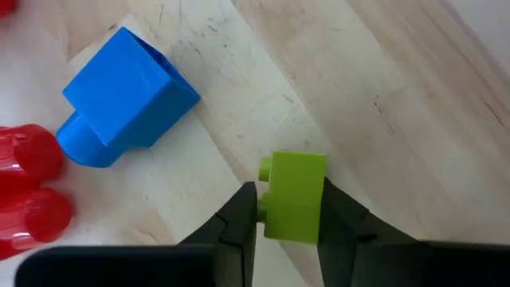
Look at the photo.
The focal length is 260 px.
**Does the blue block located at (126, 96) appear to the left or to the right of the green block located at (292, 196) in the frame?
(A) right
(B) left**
(B) left

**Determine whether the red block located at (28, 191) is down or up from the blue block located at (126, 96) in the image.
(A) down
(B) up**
(A) down

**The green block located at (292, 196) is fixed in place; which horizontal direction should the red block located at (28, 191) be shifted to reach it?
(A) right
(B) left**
(A) right

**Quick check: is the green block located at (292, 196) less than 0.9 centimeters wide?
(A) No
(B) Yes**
(A) No

